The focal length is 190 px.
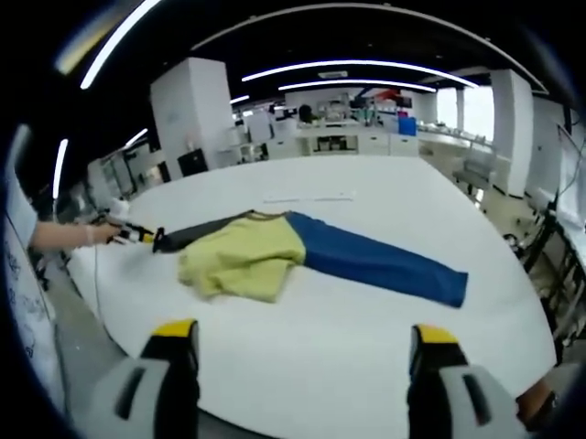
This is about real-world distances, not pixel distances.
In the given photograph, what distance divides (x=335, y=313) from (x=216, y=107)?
10.519ft

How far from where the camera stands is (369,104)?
4504 mm

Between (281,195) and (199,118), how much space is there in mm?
2405

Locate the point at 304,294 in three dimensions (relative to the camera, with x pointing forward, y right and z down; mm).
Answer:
(306, 5, 97)

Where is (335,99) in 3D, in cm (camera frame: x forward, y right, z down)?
(536.5, 118.7, -472.7)

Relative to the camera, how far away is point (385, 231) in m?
0.413

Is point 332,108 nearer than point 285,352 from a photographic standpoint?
No

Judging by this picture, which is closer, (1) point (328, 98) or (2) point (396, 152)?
(2) point (396, 152)

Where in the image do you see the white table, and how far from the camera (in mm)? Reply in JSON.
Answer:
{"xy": [366, 347], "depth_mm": 215}

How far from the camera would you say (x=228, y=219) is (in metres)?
0.557

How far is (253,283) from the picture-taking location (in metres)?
0.320

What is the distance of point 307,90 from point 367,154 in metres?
5.181

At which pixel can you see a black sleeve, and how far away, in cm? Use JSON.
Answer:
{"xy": [197, 233], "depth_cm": 51.6}

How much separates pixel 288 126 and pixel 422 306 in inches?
96.23

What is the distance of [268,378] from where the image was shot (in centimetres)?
19.7

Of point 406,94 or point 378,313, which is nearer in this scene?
point 378,313

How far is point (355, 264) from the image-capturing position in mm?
332

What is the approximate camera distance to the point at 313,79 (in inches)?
184.36

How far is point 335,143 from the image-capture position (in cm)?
434.4

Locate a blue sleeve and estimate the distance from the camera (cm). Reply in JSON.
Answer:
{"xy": [375, 261], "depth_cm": 33.2}
